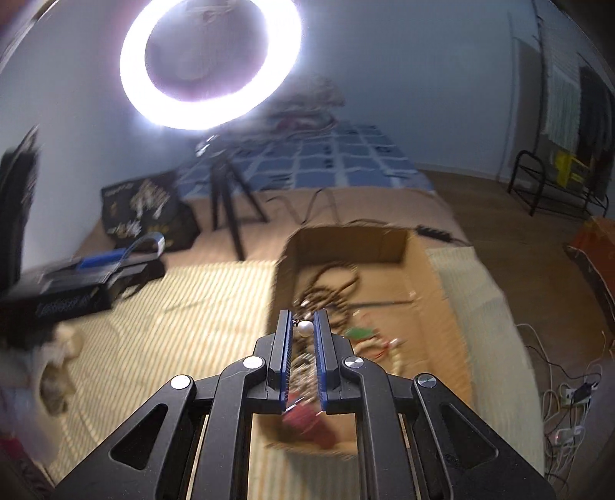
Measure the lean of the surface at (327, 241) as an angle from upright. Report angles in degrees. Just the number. 6
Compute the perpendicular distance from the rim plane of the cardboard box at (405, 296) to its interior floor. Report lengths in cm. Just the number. 5.6
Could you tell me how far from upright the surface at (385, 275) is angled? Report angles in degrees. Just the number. 88
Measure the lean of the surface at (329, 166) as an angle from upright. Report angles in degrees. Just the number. 89
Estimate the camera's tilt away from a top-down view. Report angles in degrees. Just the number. 51
